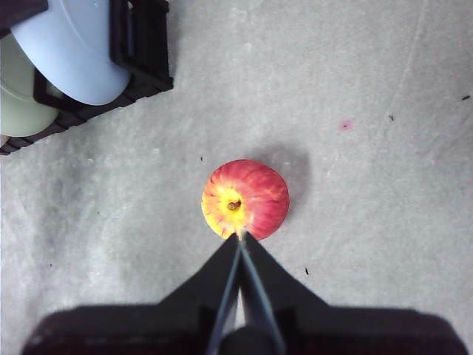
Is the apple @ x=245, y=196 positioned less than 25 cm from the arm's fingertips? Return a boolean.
true
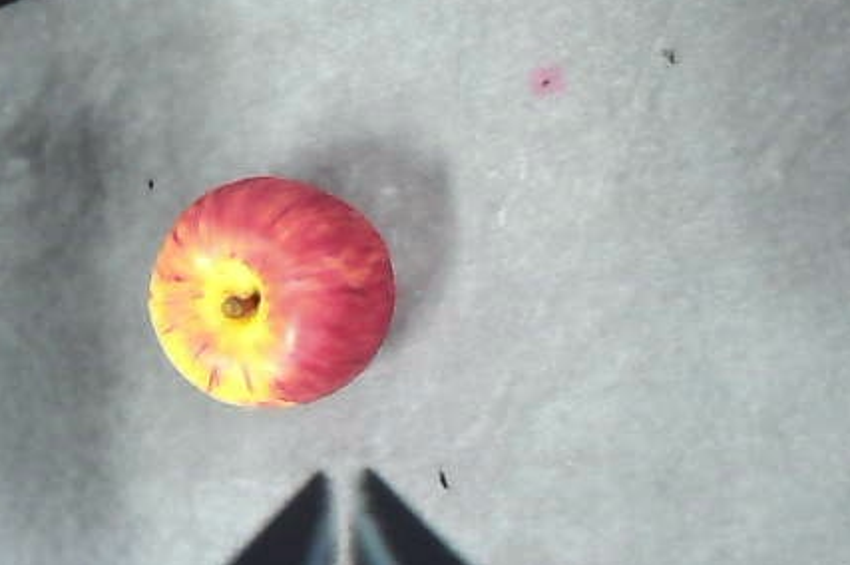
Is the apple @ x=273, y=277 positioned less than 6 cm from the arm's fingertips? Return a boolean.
false
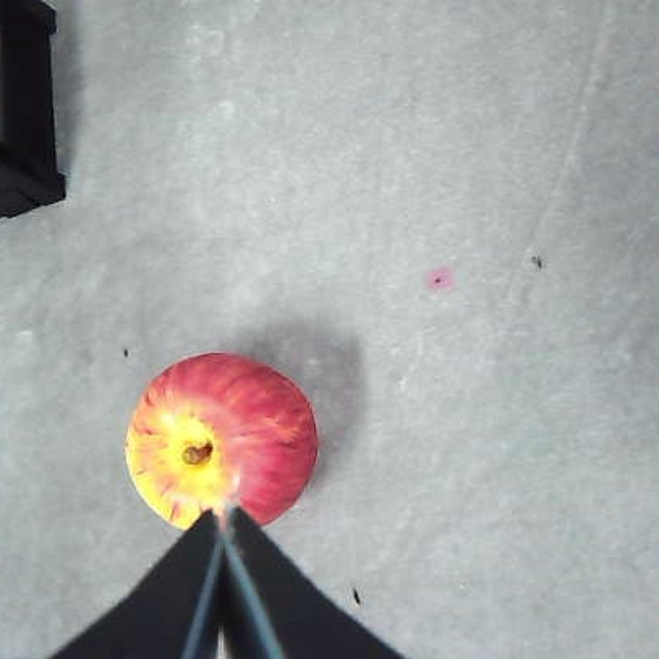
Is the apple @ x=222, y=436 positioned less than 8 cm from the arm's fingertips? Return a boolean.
false
